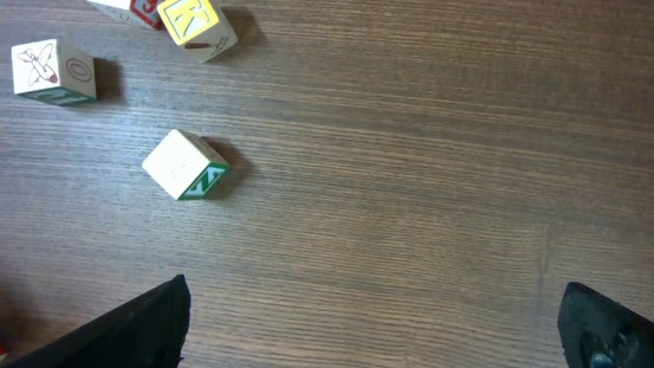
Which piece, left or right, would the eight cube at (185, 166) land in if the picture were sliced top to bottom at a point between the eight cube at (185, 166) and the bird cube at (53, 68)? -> right
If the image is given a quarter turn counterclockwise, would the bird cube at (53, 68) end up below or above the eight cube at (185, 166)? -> below
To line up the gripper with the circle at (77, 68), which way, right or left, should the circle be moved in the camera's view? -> right
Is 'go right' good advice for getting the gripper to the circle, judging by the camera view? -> no
